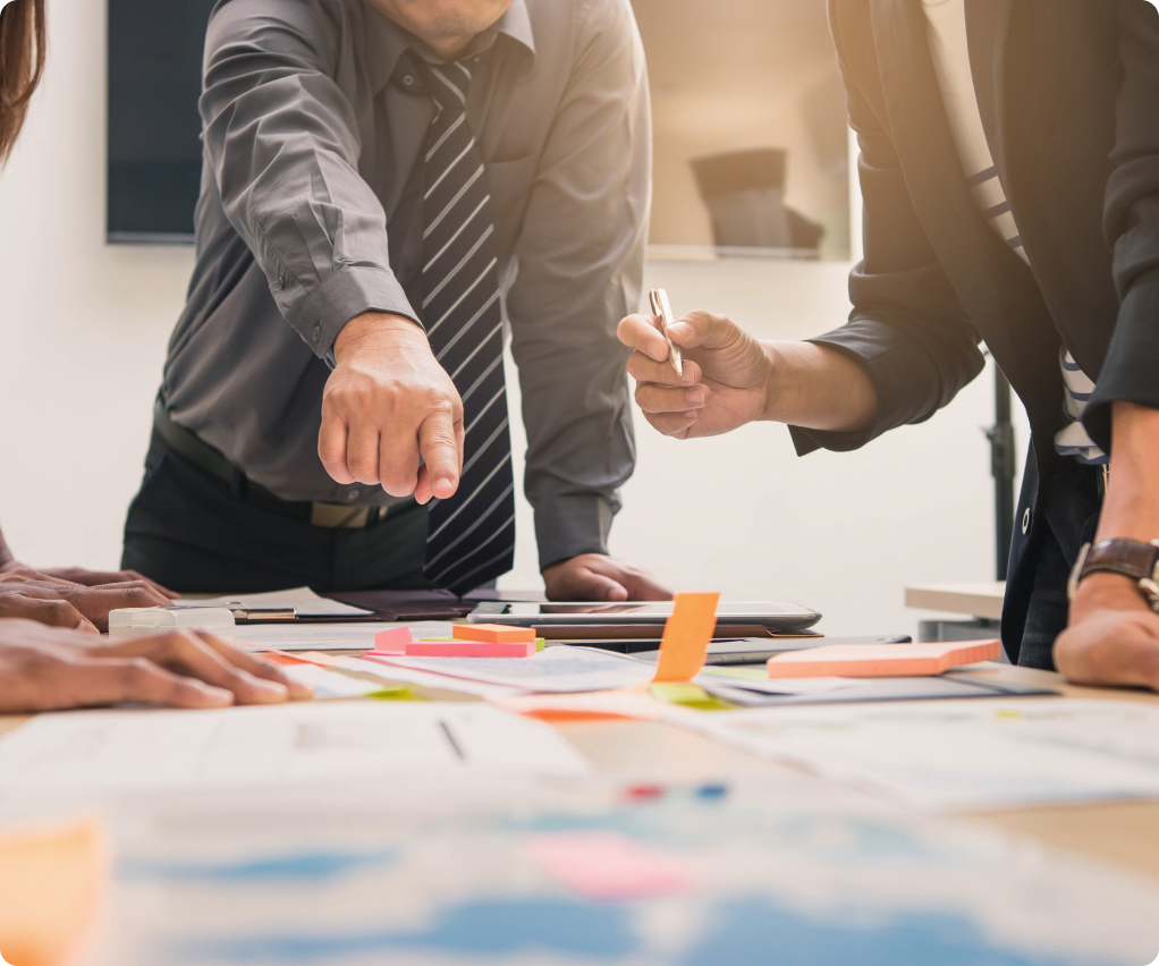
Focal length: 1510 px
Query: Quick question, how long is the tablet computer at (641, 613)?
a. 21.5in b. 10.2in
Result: b. 10.2in
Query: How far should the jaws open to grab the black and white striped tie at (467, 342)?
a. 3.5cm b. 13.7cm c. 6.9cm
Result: c. 6.9cm
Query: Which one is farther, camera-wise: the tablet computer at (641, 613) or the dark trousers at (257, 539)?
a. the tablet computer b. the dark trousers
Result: b. the dark trousers
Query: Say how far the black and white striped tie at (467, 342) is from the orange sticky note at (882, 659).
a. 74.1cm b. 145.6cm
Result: a. 74.1cm
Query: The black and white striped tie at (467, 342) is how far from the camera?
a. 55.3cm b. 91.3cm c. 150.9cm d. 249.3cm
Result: c. 150.9cm
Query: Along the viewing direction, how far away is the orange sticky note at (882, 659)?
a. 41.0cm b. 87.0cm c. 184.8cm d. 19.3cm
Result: b. 87.0cm
